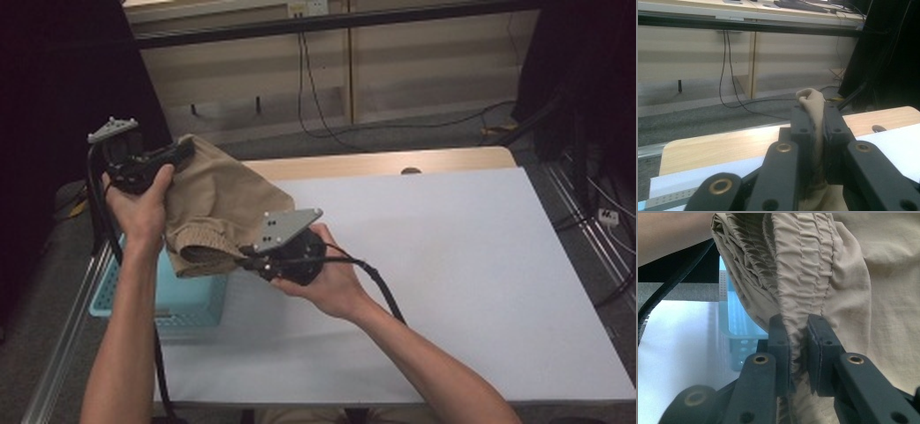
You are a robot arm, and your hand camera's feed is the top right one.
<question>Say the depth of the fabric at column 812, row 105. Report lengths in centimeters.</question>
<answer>10.0 cm.</answer>
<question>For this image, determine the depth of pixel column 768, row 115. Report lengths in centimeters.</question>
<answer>150.4 cm.</answer>
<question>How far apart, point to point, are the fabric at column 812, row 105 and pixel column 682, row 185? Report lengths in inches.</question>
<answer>12.5 in.</answer>
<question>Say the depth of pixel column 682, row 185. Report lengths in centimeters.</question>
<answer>32.9 cm.</answer>
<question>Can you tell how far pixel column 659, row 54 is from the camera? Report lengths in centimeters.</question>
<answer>116.2 cm.</answer>
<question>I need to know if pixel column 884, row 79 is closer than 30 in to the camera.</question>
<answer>Nope.</answer>
